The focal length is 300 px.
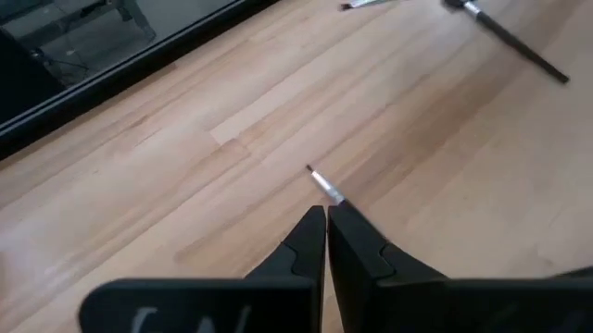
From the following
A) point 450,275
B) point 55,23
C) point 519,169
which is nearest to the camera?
point 450,275

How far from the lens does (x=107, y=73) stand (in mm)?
302

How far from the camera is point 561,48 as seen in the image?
9.09 inches

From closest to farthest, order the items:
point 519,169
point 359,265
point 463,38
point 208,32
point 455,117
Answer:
point 359,265
point 519,169
point 455,117
point 463,38
point 208,32

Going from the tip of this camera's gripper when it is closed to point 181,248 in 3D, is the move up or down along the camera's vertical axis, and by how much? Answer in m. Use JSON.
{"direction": "down", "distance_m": 0.031}

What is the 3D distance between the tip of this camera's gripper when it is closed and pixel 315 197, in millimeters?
82

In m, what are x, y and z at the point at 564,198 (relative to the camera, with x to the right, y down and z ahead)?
(0.145, 0.016, 0.162)

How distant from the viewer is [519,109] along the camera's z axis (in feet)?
0.67

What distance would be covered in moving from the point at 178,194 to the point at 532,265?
21.3cm

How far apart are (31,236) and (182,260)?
12.8 centimetres

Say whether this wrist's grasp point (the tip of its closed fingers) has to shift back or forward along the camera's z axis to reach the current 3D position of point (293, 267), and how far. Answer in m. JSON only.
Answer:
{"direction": "back", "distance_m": 0.046}

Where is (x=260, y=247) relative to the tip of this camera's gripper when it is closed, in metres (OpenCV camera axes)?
(-0.033, 0.027, 0.068)

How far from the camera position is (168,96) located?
11.38 inches

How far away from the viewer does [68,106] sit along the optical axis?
0.29 metres

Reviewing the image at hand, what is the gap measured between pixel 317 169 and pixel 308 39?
0.547ft

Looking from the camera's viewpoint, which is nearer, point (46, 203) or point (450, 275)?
point (450, 275)

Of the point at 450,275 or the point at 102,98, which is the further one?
the point at 102,98

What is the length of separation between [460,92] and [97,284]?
0.913ft

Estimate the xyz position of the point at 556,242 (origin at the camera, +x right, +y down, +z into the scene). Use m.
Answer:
(0.130, 0.037, 0.150)

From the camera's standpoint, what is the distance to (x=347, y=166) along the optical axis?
0.20m

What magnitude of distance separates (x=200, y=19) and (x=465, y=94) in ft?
0.94

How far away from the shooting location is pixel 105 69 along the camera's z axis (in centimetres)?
30.7

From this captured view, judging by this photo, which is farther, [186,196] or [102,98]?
[102,98]

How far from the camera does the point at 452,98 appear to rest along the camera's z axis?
8.69 inches

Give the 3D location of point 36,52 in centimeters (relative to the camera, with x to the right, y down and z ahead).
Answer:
(-209.4, -93.4, 237.3)

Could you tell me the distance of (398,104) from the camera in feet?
0.74

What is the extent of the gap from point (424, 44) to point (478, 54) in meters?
0.04
